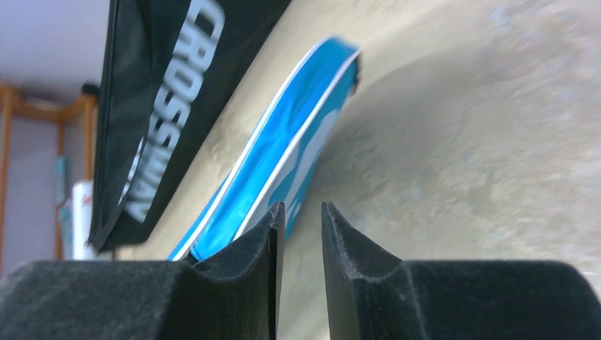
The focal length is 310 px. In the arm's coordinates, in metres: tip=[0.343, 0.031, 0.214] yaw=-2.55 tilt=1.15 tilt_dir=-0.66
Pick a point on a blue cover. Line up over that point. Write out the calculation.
Blue cover: pixel (268, 178)
Going straight down, the gripper lands at: (419, 213)
Offset right in the image ≈ -0.034 m
Offset up in the image ≈ 0.017 m
Image right, in the arm's axes = (cos(yaw), sin(yaw)) = (cos(-2.55), sin(-2.55)) = (-0.830, -0.558)
Image up, in the arm's axes = (-sin(yaw), cos(yaw)) = (0.558, -0.830)
Move = offset right × image right + offset up × image up = -0.034 × (-0.830, -0.558) + 0.017 × (0.558, -0.830) = (0.038, 0.005) m
Target = tip + move = (0.343, 0.031) + (0.038, 0.005) = (0.381, 0.036) m
Distance to move = √(0.038² + 0.005²) = 0.038 m
Already lined up (within 0.02 m)? 0.038 ≥ 0.02, so no
